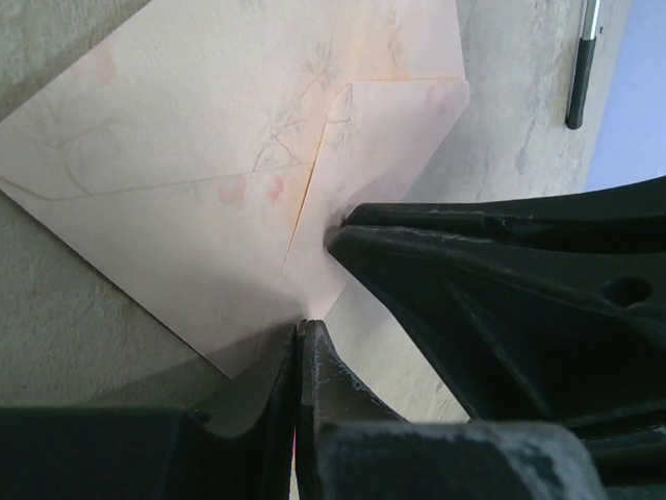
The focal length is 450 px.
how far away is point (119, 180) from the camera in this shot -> 8.9 cm
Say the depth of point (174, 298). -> 10.8 cm
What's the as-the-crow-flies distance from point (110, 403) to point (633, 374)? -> 12.4 cm
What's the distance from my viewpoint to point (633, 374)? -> 10.7 cm
